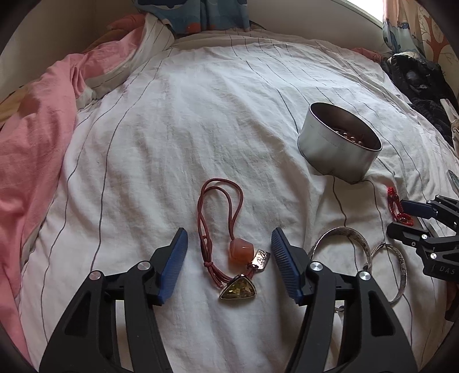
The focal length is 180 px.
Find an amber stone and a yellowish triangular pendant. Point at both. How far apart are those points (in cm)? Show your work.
Amber stone: pixel (241, 249), depth: about 10.6 cm
Yellowish triangular pendant: pixel (239, 288), depth: about 9.1 cm
Difference across the image: about 2.0 cm
Depth difference = 10.6 - 9.1 = 1.5 cm
Distance = sqrt(difference across the image^2 + depth difference^2) = sqrt(2.0^2 + 1.5^2) = 2.5 cm
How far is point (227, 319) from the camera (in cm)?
8.1
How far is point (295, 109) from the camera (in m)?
0.235
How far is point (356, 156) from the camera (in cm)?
13.2
